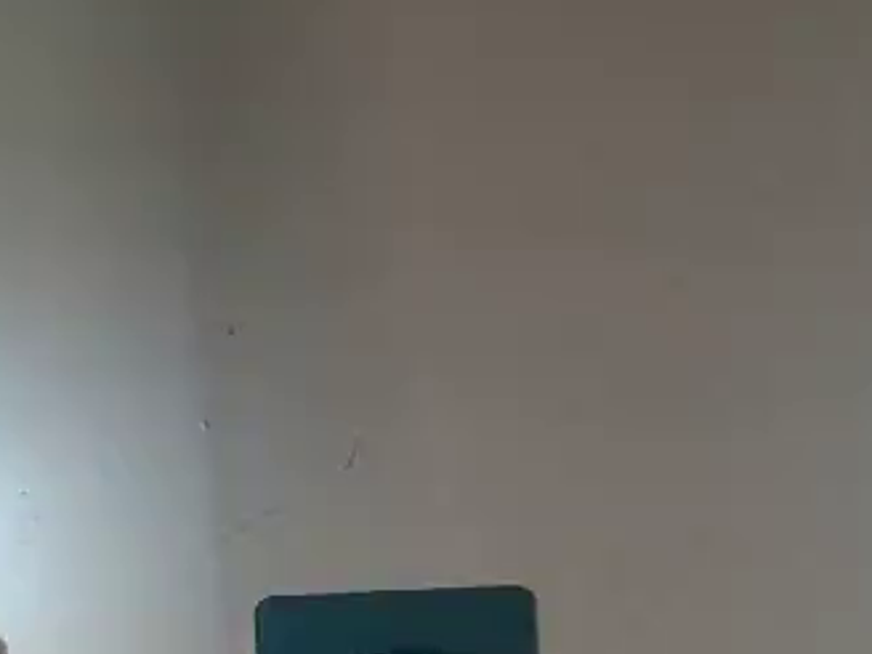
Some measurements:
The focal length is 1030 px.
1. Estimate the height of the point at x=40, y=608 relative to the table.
~0.0 cm
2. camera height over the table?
~58.3 cm
